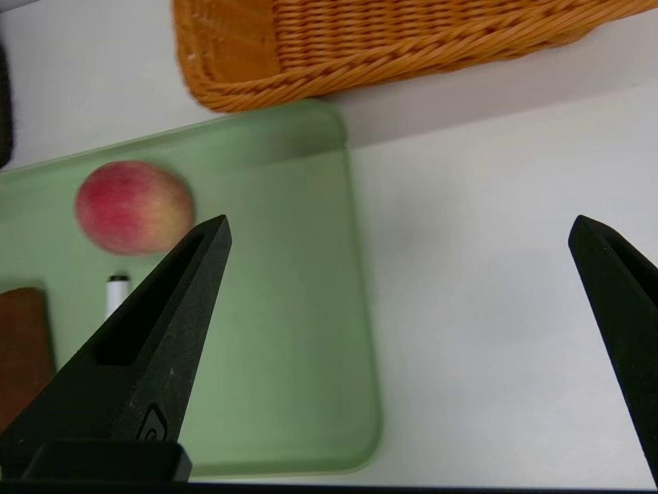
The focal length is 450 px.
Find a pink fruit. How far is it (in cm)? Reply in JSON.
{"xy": [135, 213], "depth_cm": 29.6}
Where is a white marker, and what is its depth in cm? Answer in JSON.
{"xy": [117, 283], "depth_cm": 35.1}
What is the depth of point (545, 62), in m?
0.308
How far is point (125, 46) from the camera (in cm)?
39.0
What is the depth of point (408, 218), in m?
0.319
